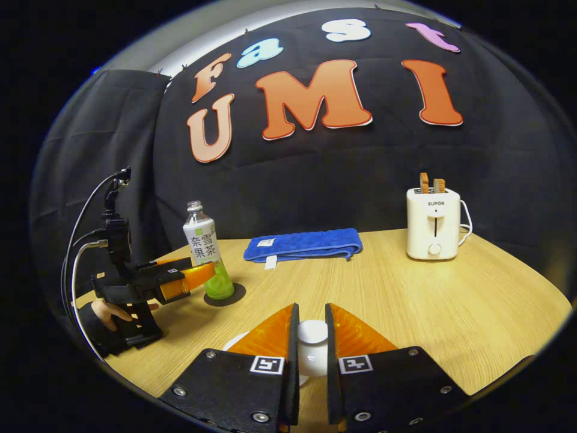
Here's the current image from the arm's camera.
> Find out if point <360, 242> is farther than 30 centimeters from the camera
Return JSON.
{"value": true}
> Not the pixel distance, the real one: how far is point <149, 226> from point <360, 242> (centimeters)? Return JSON.
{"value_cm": 99.9}
> point <277, 273> or point <177, 186> nearer to camera
Return JSON.
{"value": "point <277, 273>"}
> How far away from the viewer does point <149, 226> sit (centimeters)? Return JSON.
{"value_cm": 83.1}
> What's the as-the-crow-flies distance from point <318, 301> to point <471, 227> (centimeters)? Return JSON.
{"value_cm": 52.9}
> closest to cam between point <318, 301> and point <339, 192>? Return JSON.
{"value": "point <318, 301>"}
> From where this photo was taken, how far away is point <471, 227> (centimeters)? Return JSON.
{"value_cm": 39.3}
